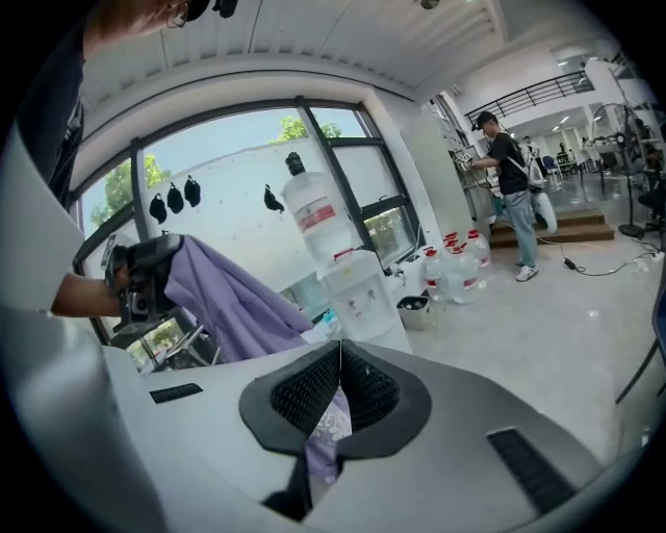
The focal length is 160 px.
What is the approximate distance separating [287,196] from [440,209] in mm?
1707

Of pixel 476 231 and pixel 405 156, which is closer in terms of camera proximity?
pixel 476 231

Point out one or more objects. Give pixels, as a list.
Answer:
- person [510, 193]

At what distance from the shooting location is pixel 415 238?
6.690 feet

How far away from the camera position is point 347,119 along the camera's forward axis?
160.9 cm

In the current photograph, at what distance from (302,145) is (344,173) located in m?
0.514

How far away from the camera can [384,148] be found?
1734 millimetres

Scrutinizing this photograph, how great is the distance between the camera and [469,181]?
1.369 meters

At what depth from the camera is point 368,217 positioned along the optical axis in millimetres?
1585

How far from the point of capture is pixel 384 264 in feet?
5.761

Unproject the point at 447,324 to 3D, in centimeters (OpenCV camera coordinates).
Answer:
(84.1, 46.8, 107.6)

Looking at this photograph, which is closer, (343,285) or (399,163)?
(343,285)

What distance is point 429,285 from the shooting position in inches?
54.92

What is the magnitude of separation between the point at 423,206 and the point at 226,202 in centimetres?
205.7

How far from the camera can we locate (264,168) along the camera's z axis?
115.1 cm

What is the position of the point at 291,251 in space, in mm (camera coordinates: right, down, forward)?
(-417, -117, 1270)

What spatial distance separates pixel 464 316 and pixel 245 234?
1848 mm
